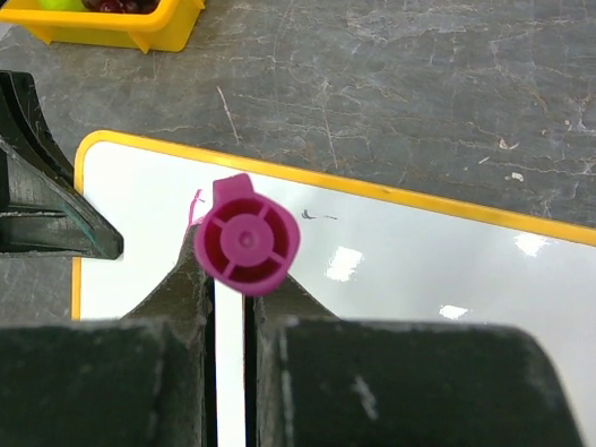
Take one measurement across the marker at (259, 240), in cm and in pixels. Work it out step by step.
True span ≈ 1.7 cm
Endpoints: (205, 216), (295, 257)
Span in pixels = √((295 − 205)² + (257 − 216)²) = 99 px
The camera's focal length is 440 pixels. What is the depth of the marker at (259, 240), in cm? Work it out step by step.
Depth = focal length × true span / span in pixels = 440 × 1.7 / 99 = 7.6 cm
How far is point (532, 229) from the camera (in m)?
0.159
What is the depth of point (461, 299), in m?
0.174
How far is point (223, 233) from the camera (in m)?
0.076
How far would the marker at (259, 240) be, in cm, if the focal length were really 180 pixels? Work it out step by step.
Depth = focal length × true span / span in pixels = 180 × 1.7 / 99 = 3.1 cm
